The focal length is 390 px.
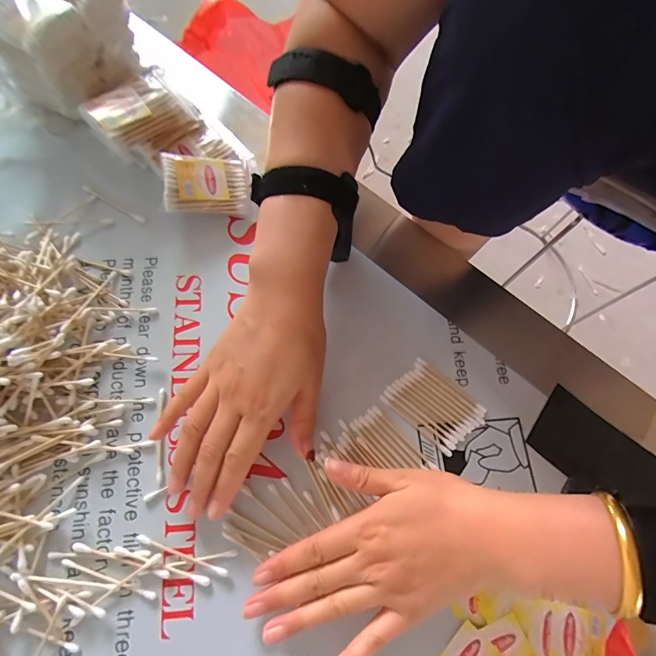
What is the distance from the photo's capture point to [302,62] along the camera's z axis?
27.1 cm

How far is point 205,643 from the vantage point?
272 mm

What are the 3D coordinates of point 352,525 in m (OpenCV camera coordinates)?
(0.017, 0.138, 0.273)

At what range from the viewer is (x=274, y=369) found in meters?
0.27

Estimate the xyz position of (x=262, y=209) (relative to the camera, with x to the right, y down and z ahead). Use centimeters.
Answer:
(-4.8, -8.7, 28.7)

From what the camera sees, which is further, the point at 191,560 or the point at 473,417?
the point at 473,417

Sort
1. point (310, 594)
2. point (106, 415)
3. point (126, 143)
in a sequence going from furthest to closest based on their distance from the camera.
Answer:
1. point (126, 143)
2. point (106, 415)
3. point (310, 594)

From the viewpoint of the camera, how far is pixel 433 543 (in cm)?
25.1

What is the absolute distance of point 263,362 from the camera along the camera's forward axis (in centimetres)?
26.8

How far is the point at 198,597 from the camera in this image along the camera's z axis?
0.920 feet

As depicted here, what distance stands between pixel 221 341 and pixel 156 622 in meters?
0.20

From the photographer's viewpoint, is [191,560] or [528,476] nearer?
[191,560]

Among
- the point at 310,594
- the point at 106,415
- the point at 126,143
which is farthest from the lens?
the point at 126,143

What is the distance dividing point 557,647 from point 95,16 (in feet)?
2.17

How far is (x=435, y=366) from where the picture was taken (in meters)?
0.34

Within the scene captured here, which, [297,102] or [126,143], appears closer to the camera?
[297,102]

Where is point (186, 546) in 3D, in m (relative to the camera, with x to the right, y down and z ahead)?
(-0.105, 0.163, 0.292)

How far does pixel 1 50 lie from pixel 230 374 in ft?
1.24

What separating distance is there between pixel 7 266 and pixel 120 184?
20.6 centimetres

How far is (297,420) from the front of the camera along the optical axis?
0.936 feet

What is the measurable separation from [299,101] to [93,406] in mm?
278

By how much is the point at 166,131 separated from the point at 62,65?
0.12 metres

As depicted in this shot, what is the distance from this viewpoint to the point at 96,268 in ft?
1.16
